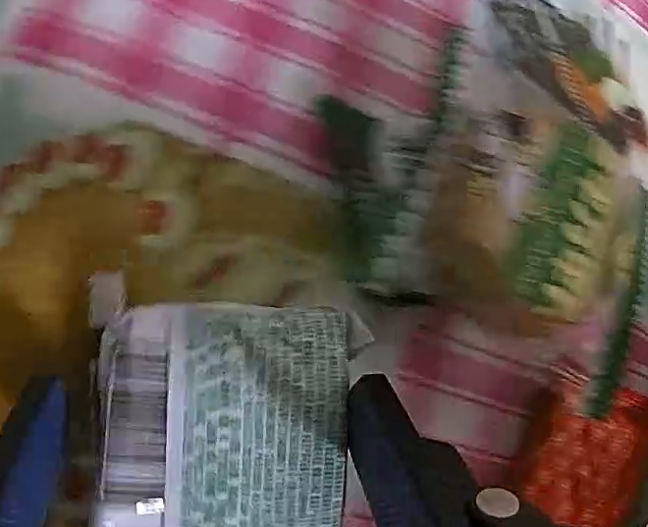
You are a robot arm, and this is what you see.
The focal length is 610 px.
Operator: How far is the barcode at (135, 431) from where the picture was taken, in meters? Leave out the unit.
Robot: 0.107
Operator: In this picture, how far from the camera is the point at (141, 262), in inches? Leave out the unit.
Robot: 5.4
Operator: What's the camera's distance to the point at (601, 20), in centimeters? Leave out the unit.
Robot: 21.0
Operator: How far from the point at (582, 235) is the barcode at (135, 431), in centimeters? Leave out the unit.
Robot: 10.3
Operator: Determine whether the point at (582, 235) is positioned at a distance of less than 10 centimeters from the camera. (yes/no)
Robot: No.
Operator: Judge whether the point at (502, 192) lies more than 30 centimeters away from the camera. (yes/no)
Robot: No.
